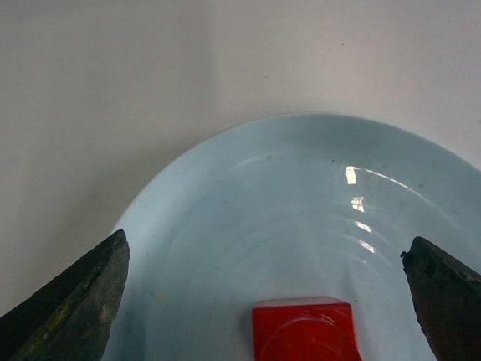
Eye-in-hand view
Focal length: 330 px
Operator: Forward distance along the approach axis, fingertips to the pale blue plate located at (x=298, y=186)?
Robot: 5.4 centimetres.
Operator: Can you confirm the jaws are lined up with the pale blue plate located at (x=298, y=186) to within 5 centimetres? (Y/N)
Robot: Y.
